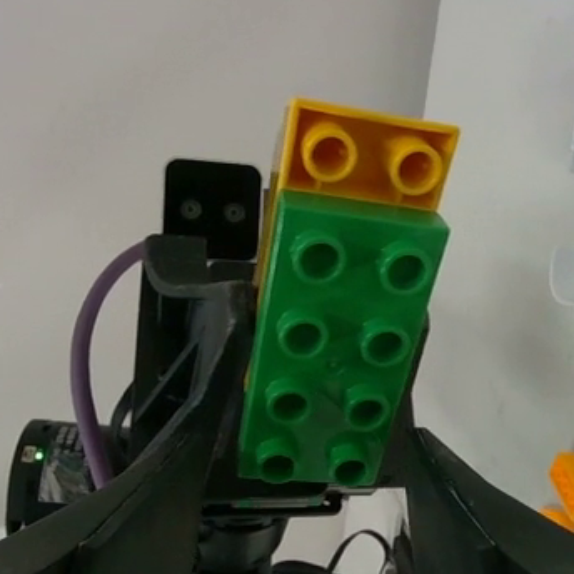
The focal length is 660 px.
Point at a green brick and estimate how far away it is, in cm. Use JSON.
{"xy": [341, 334], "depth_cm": 12.1}
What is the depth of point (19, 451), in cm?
27.3
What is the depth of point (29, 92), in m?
0.640
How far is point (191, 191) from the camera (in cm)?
27.7
